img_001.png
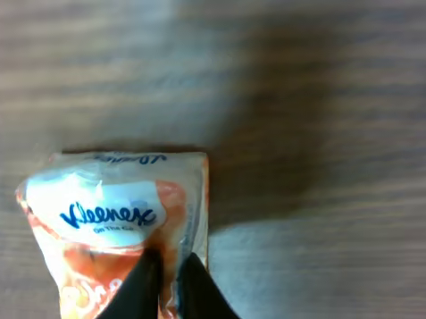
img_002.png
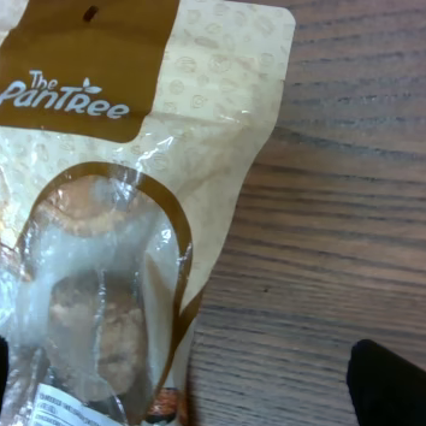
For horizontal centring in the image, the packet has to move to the right.
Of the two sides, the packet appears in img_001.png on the left.
